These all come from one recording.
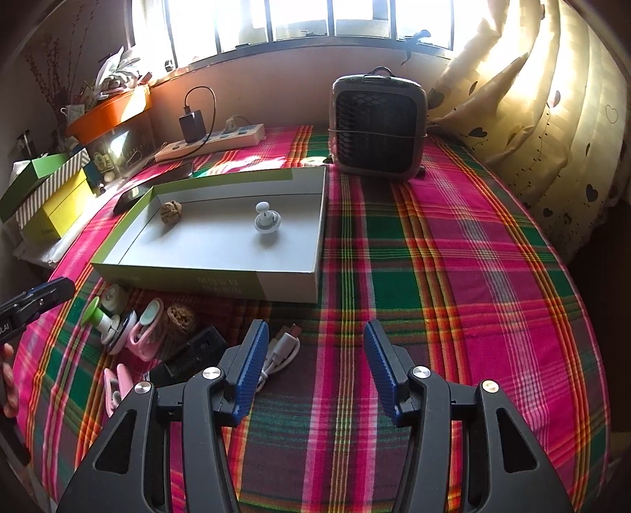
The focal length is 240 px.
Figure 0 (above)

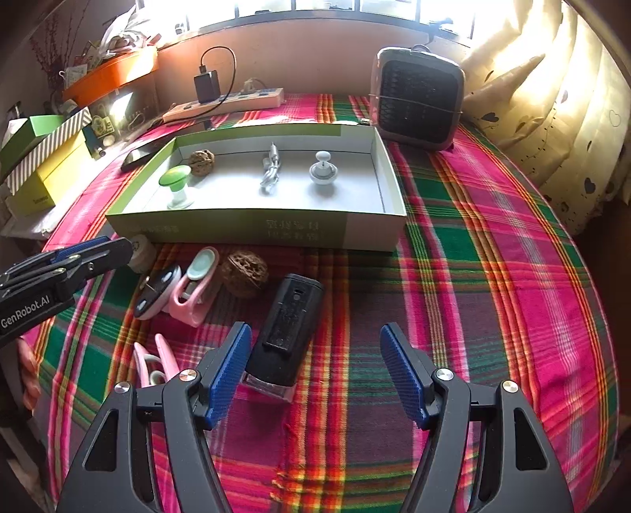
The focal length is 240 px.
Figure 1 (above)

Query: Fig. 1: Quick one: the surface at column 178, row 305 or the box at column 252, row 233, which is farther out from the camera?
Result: box at column 252, row 233
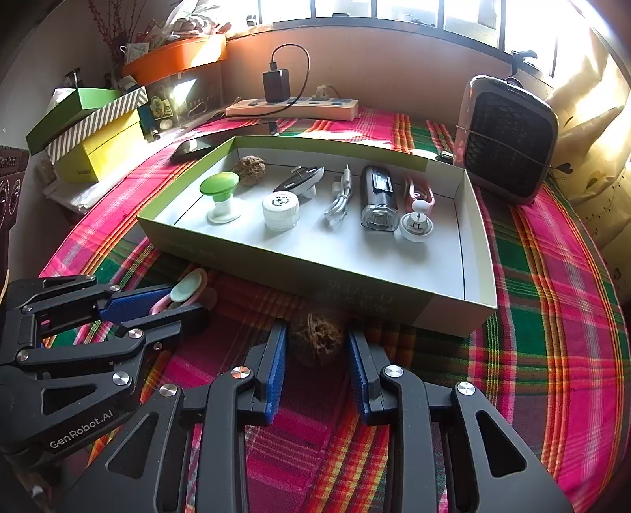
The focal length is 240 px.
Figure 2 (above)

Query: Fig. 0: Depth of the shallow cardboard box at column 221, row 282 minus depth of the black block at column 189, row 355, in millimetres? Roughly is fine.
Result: 36
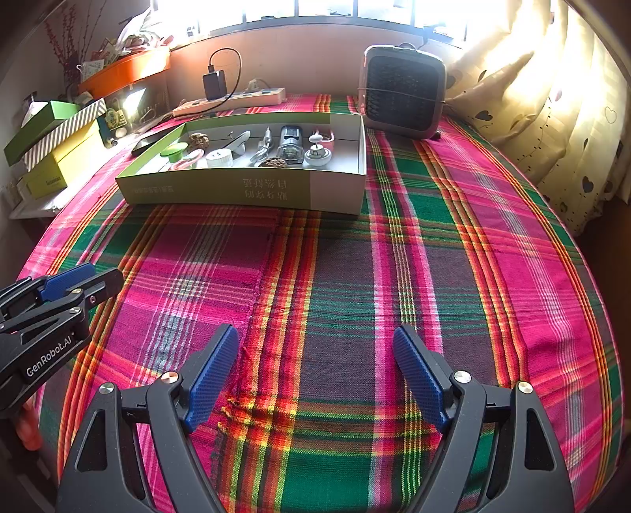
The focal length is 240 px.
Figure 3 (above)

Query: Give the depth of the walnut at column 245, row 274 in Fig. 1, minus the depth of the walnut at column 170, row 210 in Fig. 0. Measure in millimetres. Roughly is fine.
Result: -108
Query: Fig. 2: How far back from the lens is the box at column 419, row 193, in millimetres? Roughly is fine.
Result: 179
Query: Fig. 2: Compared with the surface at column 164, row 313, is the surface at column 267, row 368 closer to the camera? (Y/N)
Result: Y
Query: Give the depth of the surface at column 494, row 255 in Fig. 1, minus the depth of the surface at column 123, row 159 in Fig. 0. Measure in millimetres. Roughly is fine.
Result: -279
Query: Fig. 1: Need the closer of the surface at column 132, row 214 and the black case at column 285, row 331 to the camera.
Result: black case at column 285, row 331
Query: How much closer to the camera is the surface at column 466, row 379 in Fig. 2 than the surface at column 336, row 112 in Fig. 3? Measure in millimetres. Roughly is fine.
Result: 261
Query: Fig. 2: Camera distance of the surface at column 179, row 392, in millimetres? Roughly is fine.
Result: 64
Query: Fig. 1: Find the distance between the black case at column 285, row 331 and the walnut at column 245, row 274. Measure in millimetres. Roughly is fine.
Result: 41
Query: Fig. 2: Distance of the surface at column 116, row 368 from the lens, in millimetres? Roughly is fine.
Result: 65
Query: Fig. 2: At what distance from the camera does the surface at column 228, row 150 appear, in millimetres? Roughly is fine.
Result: 228
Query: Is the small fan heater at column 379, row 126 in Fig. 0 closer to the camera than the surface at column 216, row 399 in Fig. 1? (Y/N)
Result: N
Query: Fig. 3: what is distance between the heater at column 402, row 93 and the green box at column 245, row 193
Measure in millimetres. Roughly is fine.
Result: 243
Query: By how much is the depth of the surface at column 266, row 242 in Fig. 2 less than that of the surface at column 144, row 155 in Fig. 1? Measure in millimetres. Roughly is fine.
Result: 96
